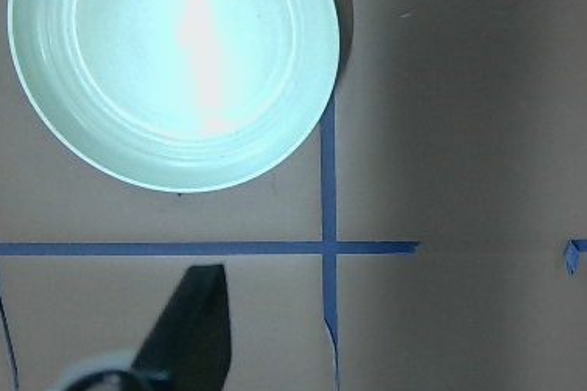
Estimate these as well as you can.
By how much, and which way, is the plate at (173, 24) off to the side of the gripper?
155 millimeters to the left
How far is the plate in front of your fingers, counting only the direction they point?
304 millimeters
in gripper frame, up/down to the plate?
26 millimeters up
